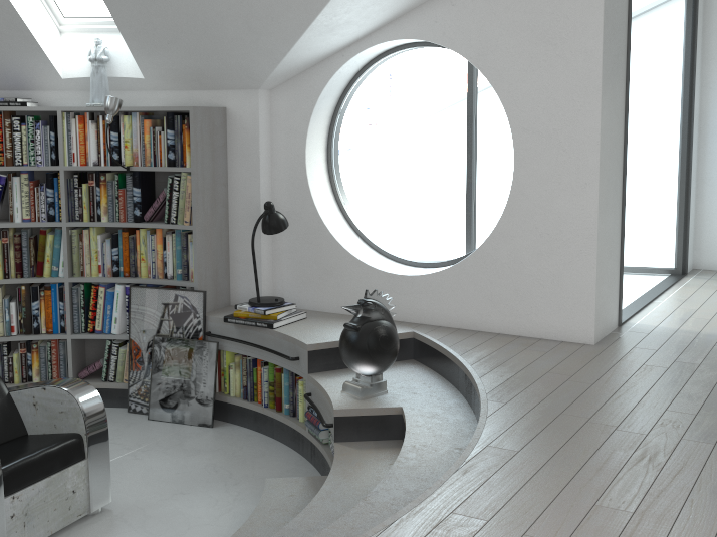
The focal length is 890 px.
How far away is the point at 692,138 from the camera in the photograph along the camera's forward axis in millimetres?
7129

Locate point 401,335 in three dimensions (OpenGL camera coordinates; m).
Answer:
(0.26, -0.40, -5.38)

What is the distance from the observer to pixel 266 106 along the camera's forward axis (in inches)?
234

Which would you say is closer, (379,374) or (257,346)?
(379,374)

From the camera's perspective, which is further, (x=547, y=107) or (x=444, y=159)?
(x=444, y=159)

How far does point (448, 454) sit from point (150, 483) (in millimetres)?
1889

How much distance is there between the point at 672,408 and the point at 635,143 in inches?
1013

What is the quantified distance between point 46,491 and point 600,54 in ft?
11.8

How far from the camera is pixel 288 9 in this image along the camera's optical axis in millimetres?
4888

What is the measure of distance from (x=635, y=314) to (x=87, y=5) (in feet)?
53.0

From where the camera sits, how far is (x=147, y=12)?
5.34m

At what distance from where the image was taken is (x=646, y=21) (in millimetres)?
27598

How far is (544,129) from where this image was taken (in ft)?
16.5

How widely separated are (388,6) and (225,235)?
1959 mm

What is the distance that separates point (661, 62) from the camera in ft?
90.8

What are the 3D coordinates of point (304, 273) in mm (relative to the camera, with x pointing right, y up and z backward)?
(-360, -32, -6028)

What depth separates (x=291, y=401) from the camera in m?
5.46

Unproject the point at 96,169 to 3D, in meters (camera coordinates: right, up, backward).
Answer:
(-1.74, 0.67, -5.99)

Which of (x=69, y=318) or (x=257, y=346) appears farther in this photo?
(x=69, y=318)

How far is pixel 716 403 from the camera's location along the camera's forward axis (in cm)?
401

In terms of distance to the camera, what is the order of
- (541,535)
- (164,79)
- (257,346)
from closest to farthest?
(541,535) < (257,346) < (164,79)

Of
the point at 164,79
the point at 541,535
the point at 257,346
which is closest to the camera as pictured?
the point at 541,535

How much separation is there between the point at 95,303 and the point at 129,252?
420mm
